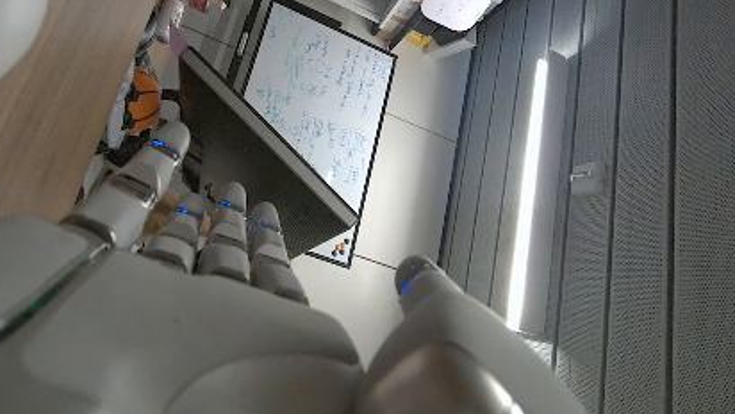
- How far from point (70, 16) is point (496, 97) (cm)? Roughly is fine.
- Roughly 244 centimetres
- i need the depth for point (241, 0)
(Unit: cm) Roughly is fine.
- Roughly 205 centimetres
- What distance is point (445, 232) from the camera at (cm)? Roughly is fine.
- Roughly 255 centimetres
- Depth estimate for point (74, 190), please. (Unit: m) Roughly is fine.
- Roughly 0.33 metres
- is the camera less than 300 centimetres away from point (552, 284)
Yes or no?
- Yes
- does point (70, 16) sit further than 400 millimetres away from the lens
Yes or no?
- No
